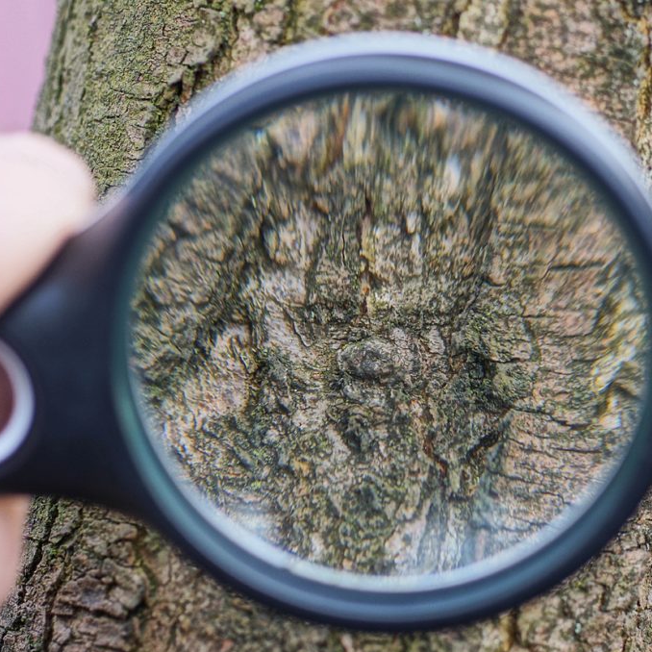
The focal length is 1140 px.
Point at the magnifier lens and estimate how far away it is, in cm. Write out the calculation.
Position in the image: (390, 335)
Edge pixels: (134, 303), (642, 366)
Apparent size = √((642 − 134)² + (366 − 303)²) = 512 px
Physical size ≈ 7.6 cm
Depth = focal length × physical size ÷ apparent size = 1140 × 7.6 ÷ 512 = 16.9 cm
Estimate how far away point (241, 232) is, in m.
0.164
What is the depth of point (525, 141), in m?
0.155
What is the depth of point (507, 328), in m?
0.171
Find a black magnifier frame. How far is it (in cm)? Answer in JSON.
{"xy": [102, 374], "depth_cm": 16.0}
